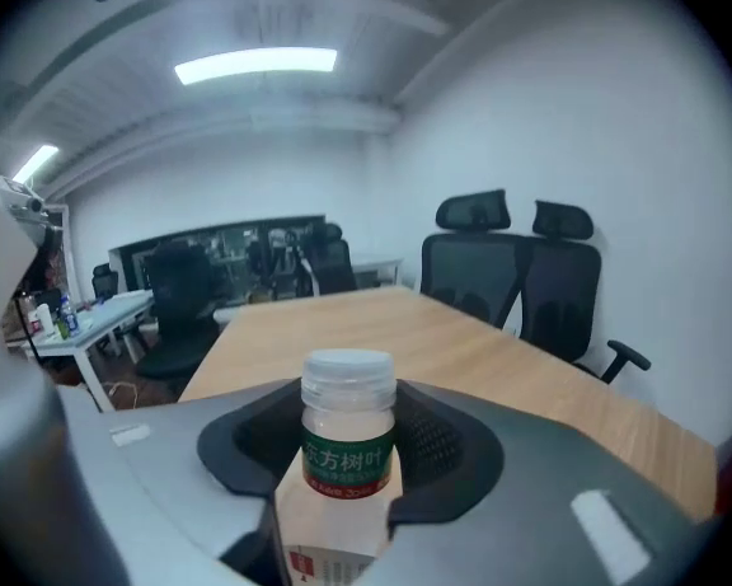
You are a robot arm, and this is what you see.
Point to any chairs, then give the depth in millimeters. It may not be in the frame, in which case answer "n/a".
(x=512, y=284), 541mm
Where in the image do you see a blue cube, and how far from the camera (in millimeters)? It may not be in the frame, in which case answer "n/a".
n/a
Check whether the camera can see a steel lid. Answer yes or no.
no
